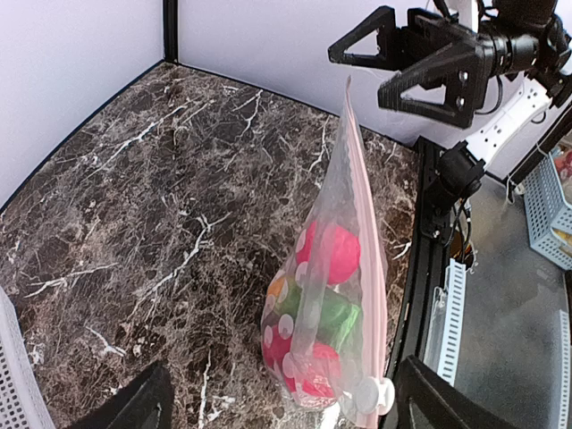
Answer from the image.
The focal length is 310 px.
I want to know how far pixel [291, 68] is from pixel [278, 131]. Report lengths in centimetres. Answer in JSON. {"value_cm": 21.1}
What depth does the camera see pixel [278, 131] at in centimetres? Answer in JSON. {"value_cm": 61.9}
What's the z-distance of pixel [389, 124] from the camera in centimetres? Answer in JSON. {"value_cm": 72.1}
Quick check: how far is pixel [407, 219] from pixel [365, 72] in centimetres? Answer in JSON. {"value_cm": 35.6}
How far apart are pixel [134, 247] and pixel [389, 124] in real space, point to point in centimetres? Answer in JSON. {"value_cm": 64.2}
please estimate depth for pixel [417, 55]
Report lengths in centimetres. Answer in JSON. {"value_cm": 23.6}
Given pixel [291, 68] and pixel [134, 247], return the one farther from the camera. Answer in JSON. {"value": "pixel [291, 68]"}
